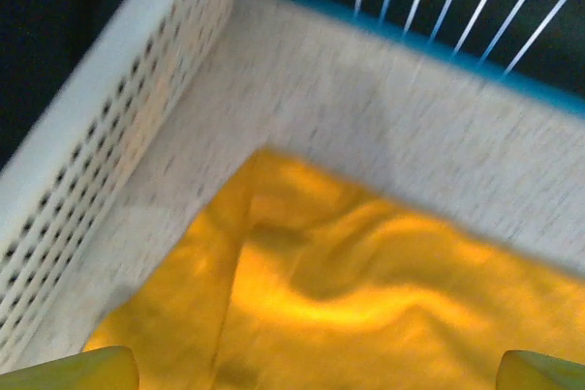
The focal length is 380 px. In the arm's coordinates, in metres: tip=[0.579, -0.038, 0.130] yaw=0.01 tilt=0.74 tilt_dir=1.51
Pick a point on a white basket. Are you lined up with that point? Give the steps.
White basket: pixel (78, 155)
Going straight down, the gripper lands at: (302, 352)
Error right in the image: about -0.079 m
Error up in the image: about 0.066 m
Image right, in the arm's axes = (cos(yaw), sin(yaw)) = (cos(0.01), sin(0.01)) = (1.000, 0.010)
Image up, in the arm's axes = (-sin(yaw), cos(yaw)) = (-0.010, 1.000)
Move = error right * image right + error up * image up = -0.079 * (1.000, 0.010) + 0.066 * (-0.010, 1.000) = (-0.080, 0.065) m
New position = tip + move = (0.579, -0.038) + (-0.080, 0.065) = (0.499, 0.027) m
Distance to move = sqrt((-0.080)^2 + 0.065^2) = 0.103 m
Lined up (within 0.02 m)? 0.103 >= 0.02, so no
